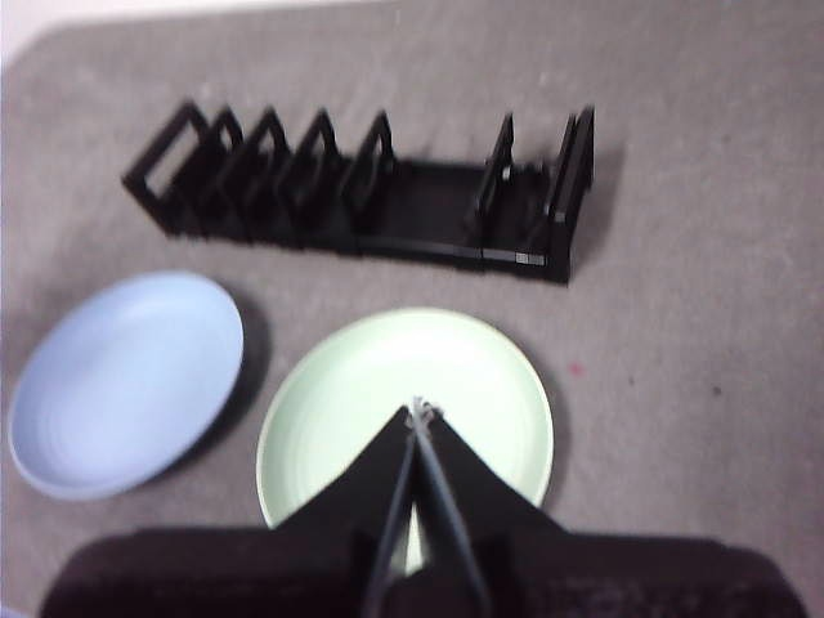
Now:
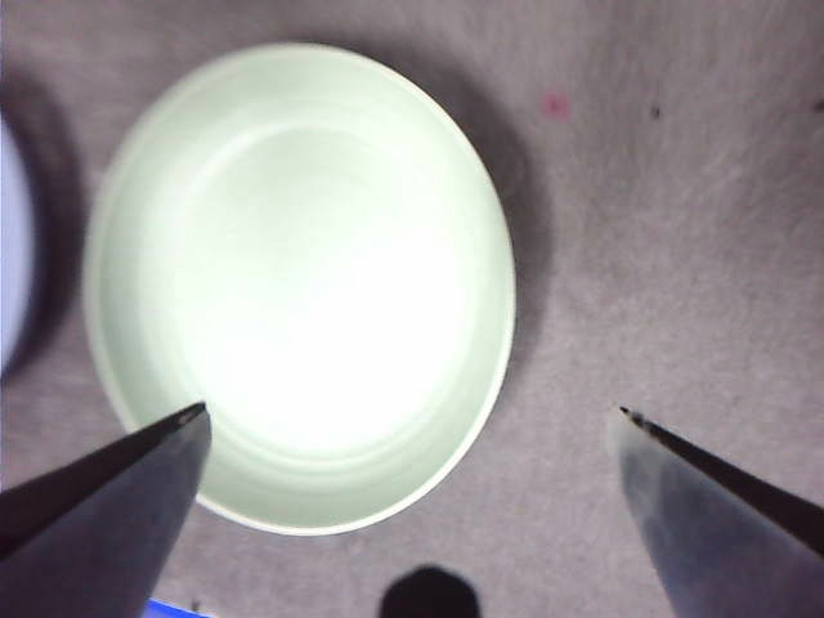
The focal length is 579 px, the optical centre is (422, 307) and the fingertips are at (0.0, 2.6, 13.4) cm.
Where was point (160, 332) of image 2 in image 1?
[294, 457]
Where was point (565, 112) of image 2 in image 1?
[583, 374]
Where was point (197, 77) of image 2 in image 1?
[370, 320]
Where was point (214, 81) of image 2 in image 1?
[381, 323]
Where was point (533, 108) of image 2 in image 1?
[565, 369]
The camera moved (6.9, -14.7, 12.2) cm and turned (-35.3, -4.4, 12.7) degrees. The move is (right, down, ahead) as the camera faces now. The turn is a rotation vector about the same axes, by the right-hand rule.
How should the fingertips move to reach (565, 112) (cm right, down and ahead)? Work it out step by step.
In image 1: (583, 374)
Lens distortion: small
Corrected for the turn = (583, 374) rotated by (35.3, 4.4, -12.7) degrees = (630, -64)
Shift in y = -64 - 112 = -176 px
Pixels from centre = -64 - 307 = -371 px
Depth = (focal length · move down - pixels from centre · move ahead) / shift = (579 · (-14.7) - (-371) · 12.2) / (-176) = (-8511.3 - (-4526.2)) / (-176) = -3985.1 / (-176) = 22.6 cm
Right of the camera = (x - centre x) · depth / focal length = (565 - 422) · 22.6 / 579 = 5.6 cm
Down from the camera = (y - centre y) · depth / focal length = (112 - 307) · 22.6 / 579 = -7.6 cm
From the fingertips = (right, down, depth) - fingertips = (5.6, -7.6, 22.6) - (0.0, 2.6, 13.4) = (5.6, -10.2, 9.2) cm
Between the fingers? no
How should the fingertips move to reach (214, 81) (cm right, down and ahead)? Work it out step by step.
In image 1: (381, 323)
Lens distortion: small
Corrected for the turn = (381, 323) rotated by (35.3, 4.4, -12.7) degrees = (383, -69)
Shift in x = 383 - 214 = 169 px
Pixels from centre = 383 - 422 = -39 px
Depth = (focal length · move right - pixels from centre · move ahead) / shift = (579 · 6.9 - (-39) · 12.2) / 169 = (3995.1 - (-475.8)) / 169 = 4470.9 / 169 = 26.5 cm
Right of the camera = (x - centre x) · depth / focal length = (214 - 422) · 26.5 / 579 = -9.5 cm
Down from the camera = (y - centre y) · depth / focal length = (81 - 307) · 26.5 / 579 = -10.3 cm
From the fingertips = (right, down, depth) - fingertips = (-9.5, -10.3, 26.5) - (0.0, 2.6, 13.4) = (-9.5, -12.9, 13.1) cm
Between the fingers? no
